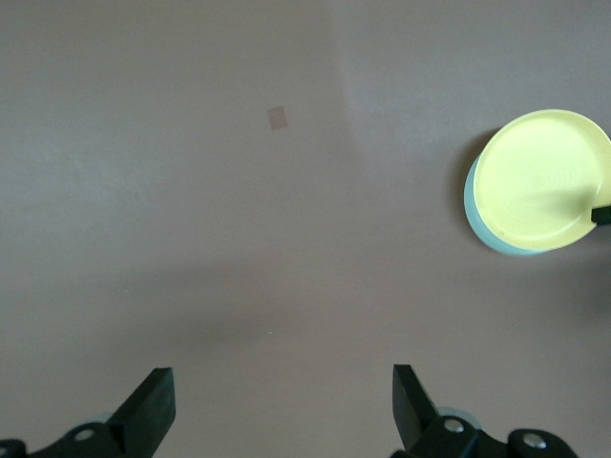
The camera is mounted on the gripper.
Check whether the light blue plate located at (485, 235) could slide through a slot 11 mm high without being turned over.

no

